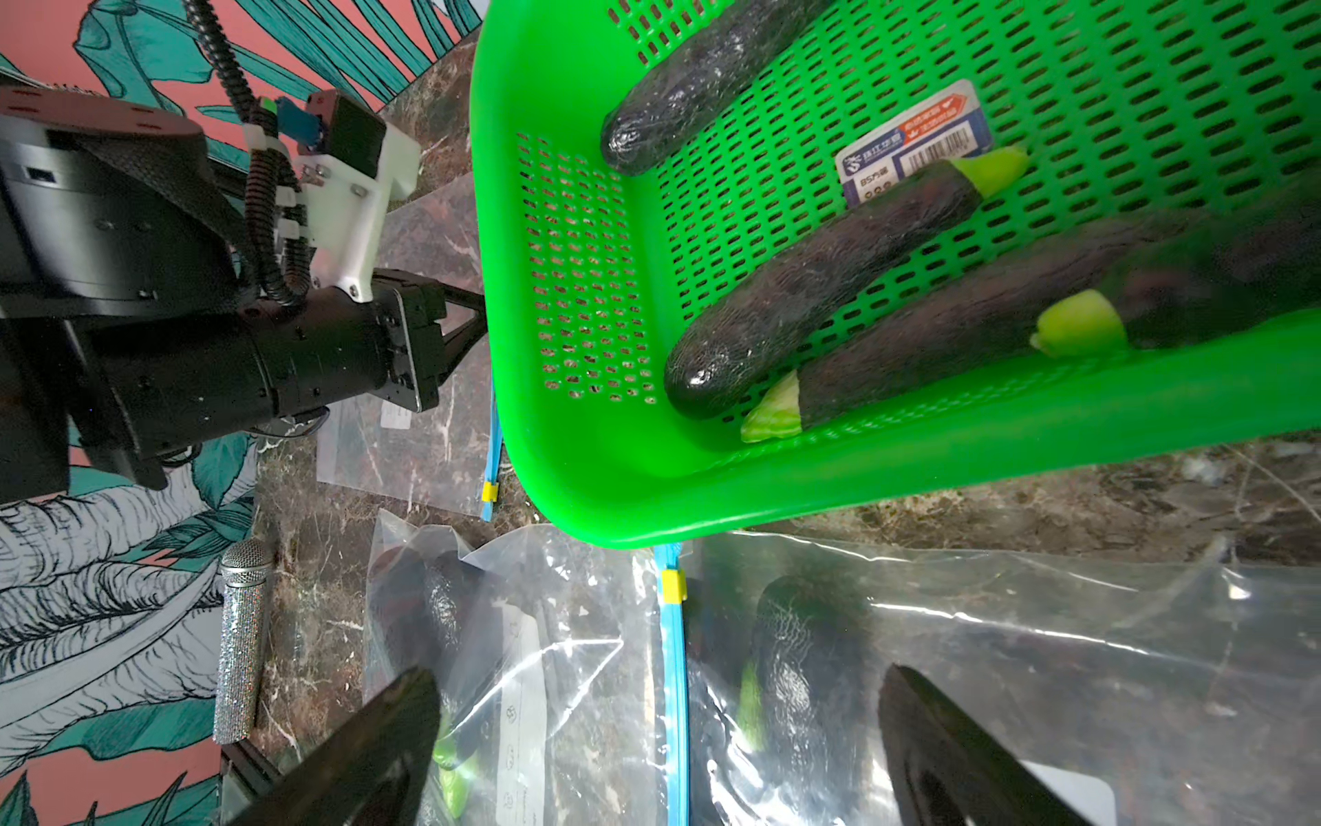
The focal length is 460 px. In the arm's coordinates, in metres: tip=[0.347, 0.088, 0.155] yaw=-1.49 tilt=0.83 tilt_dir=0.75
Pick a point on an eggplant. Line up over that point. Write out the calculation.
Eggplant: at (750, 331)
Spot straight below the gripper: (832, 586)
Gap right in the image ≈ -0.017 m
Gap up in the image ≈ 0.102 m
Image right, in the arm's axes = (cos(yaw), sin(yaw)) = (cos(-1.49), sin(-1.49)) = (0.081, -0.997)
Image up, in the arm's axes = (-sin(yaw), cos(yaw)) = (0.997, 0.081)
Move = gap right * image right + gap up * image up = -0.017 * (0.081, -0.997) + 0.102 * (0.997, 0.081) = (0.100, 0.025) m
Goal = tip + move = (0.347, 0.088) + (0.100, 0.025) = (0.447, 0.113) m
Length of the move = sqrt(0.100^2 + 0.025^2) = 0.103 m
Lined up before the move (within 0.02 m)? 0.103 >= 0.02, so no
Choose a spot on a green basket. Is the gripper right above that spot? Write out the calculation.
Green basket: at (1158, 104)
Spot straight below the gripper: (832, 586)
Gap right in the image ≈ 0.119 m
Gap up in the image ≈ 0.162 m
Image right, in the arm's axes = (cos(yaw), sin(yaw)) = (cos(-1.49), sin(-1.49)) = (0.081, -0.997)
Image up, in the arm's axes = (-sin(yaw), cos(yaw)) = (0.997, 0.081)
Move = gap right * image right + gap up * image up = 0.119 * (0.081, -0.997) + 0.162 * (0.997, 0.081) = (0.171, -0.106) m
Goal = tip + move = (0.347, 0.088) + (0.171, -0.106) = (0.518, -0.018) m
Length of the move = sqrt(0.171^2 + (-0.106)^2) = 0.201 m
Lined up (within 0.02 m)? 0.201 >= 0.02, so no
